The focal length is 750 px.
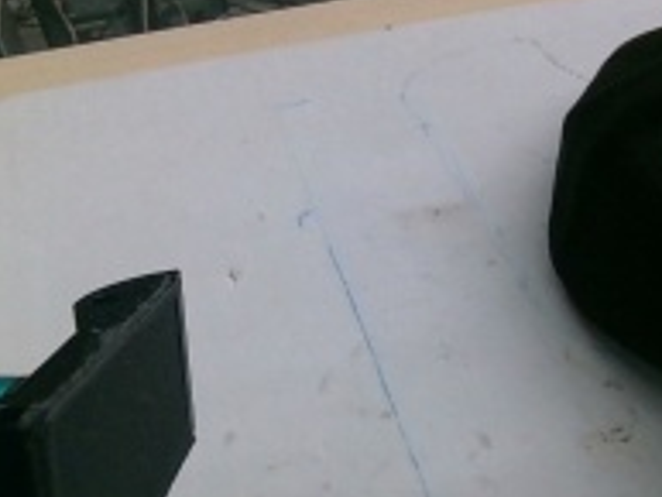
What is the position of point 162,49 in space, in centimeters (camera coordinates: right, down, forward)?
(-8.0, -9.6, 37.2)

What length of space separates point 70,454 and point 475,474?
13.6cm

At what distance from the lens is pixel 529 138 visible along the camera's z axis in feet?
0.931

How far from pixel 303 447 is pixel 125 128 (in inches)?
6.57

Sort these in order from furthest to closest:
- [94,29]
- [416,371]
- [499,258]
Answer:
[94,29]
[499,258]
[416,371]

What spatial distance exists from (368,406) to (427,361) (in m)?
0.022

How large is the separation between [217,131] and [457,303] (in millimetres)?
128

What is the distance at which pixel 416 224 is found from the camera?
0.254 meters

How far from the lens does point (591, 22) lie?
343mm

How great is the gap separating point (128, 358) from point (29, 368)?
6.09 inches

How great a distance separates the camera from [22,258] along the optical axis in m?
0.257

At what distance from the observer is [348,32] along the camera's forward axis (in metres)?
0.364

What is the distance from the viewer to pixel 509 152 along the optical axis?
0.916 ft

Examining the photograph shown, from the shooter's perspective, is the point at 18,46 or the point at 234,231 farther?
the point at 18,46

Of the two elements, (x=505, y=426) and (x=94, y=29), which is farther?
(x=94, y=29)

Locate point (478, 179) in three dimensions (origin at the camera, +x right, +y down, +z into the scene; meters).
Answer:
(0.054, -0.025, 0.269)

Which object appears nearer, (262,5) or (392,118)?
(392,118)

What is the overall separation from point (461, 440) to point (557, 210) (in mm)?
78

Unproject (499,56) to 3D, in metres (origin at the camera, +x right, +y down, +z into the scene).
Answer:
(0.075, -0.085, 0.327)

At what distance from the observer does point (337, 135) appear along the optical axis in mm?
294

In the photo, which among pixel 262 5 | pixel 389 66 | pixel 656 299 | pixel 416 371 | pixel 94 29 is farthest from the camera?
pixel 262 5

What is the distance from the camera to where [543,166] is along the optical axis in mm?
271

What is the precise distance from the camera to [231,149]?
0.959ft
